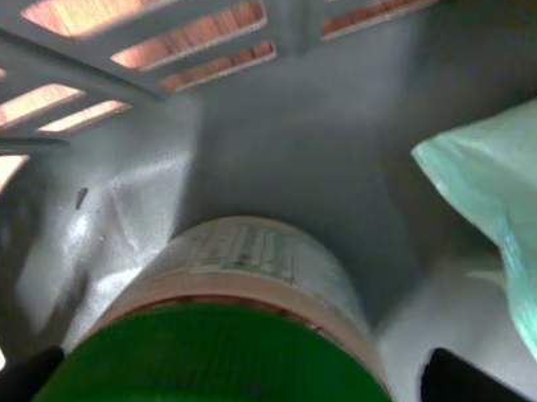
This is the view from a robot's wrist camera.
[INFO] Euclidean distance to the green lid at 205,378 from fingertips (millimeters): 38
